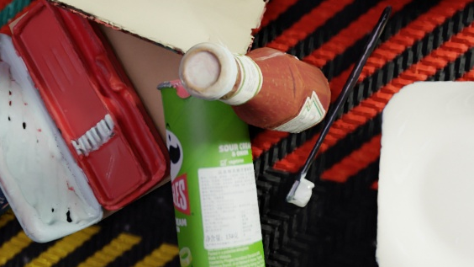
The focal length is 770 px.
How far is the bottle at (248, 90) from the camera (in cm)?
55.1
